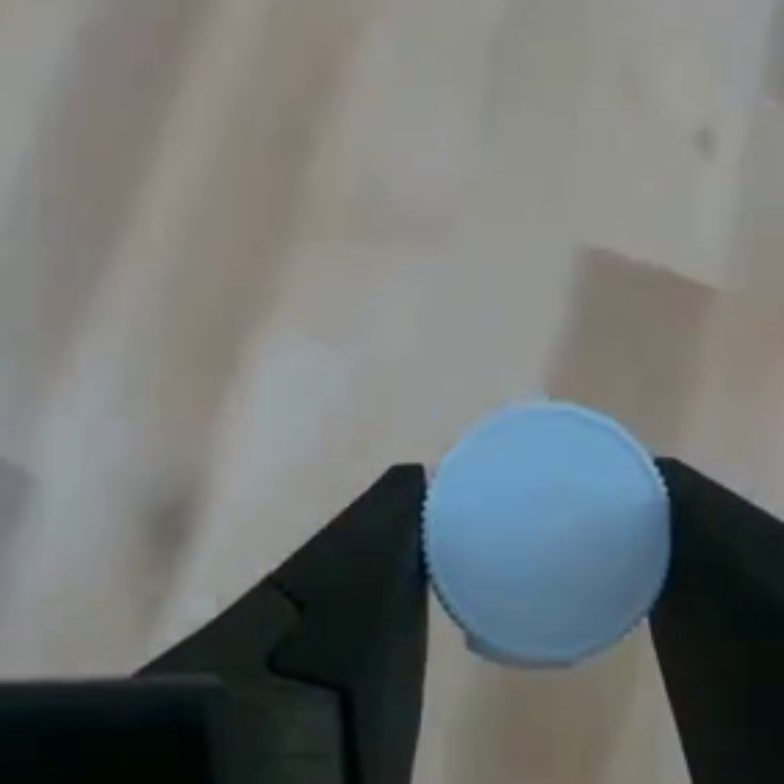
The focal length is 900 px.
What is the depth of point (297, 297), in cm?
27.1
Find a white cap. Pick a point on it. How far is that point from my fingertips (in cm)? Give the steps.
Where the fingertips would meet: at (529, 506), depth: about 11.0 cm
White cap: at (544, 494), depth: about 9.2 cm
Ahead = object depth - fingertip depth = 9.2 - 11.0 = -1.8 cm
Right of the fingertips: about 0.0 cm
Down from the fingertips: about -0.4 cm
Total distance = sqrt(ahead^2 + right^2 + down^2) = sqrt((-1.8)^2 + 0.0^2 + (-0.4)^2) = 1.8 cm
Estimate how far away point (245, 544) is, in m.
0.255
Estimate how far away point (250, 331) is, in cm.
26.7
